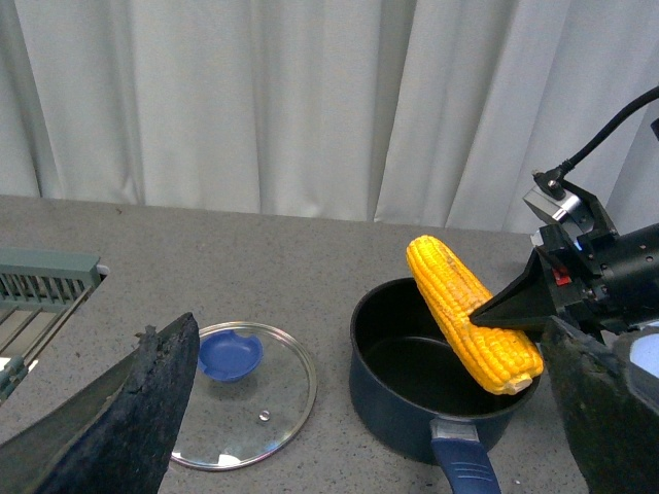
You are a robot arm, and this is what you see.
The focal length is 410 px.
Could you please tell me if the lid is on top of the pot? No, it isn't.
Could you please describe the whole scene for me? A robot arm on the right is holding an ear of corn over an open pot on a grey surface. A round transparent lid with a knob lies to the left of the pot, and part of a rack-like object is at the left edge. Pale curtains hang in the background, and dark gripper fingers show at the lower left and right.
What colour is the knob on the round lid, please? Blue.
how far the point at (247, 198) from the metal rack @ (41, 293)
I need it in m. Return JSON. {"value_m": 0.336}
